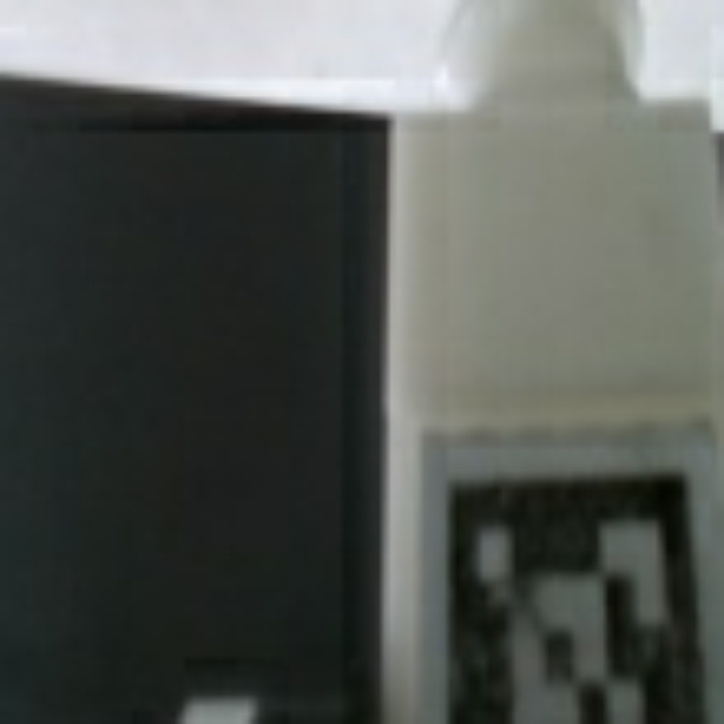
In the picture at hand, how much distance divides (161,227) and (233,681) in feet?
0.431

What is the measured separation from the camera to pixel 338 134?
0.229 meters

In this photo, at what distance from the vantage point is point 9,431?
28.3 cm

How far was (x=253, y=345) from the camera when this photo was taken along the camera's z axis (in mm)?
265

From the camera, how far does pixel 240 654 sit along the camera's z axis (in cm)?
34.2

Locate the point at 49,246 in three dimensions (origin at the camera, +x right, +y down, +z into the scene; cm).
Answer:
(-7.0, -1.5, 24.7)

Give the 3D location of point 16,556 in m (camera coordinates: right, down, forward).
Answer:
(-0.095, 0.030, 0.312)

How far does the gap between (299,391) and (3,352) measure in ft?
0.230

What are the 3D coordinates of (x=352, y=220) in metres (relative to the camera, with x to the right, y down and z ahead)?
(-0.002, -0.018, 0.242)

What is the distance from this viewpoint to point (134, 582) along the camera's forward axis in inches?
12.62

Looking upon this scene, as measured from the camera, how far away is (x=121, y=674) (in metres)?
0.348

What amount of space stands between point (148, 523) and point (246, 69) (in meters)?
0.143

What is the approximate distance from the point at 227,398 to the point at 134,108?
0.204 feet

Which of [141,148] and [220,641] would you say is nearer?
[141,148]

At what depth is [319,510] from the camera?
0.989ft

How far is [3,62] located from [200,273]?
0.079 metres

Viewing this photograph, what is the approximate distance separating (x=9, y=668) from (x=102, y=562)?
0.163 feet

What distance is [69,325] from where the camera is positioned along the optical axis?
262 millimetres

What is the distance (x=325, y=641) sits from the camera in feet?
1.114
